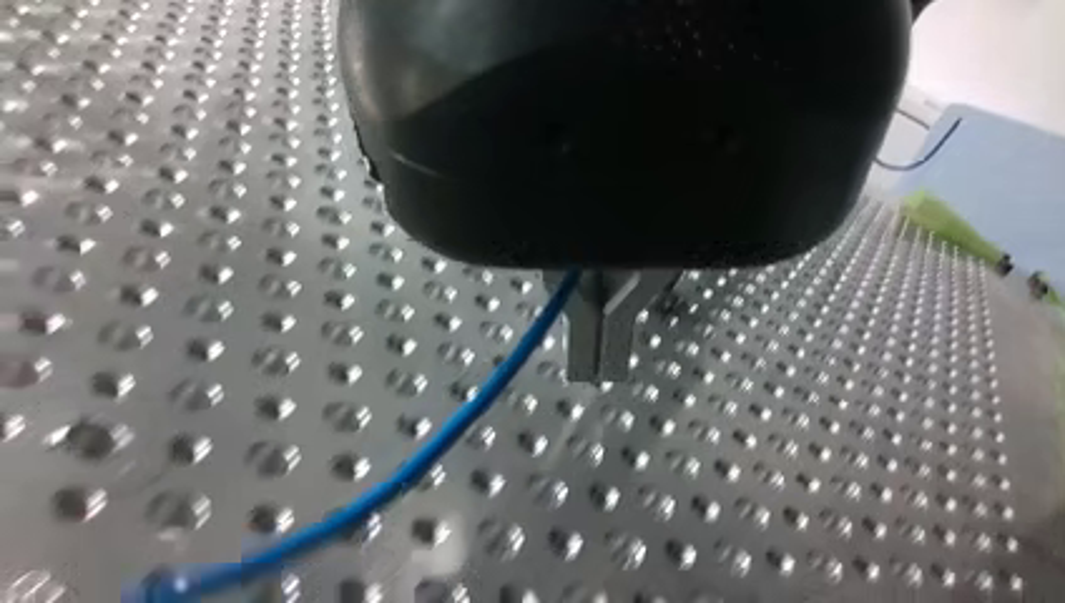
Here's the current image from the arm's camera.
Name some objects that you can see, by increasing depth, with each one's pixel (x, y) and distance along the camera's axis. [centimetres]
green object: [925, 209], 59.6 cm
light blue panel: [1005, 177], 87.0 cm

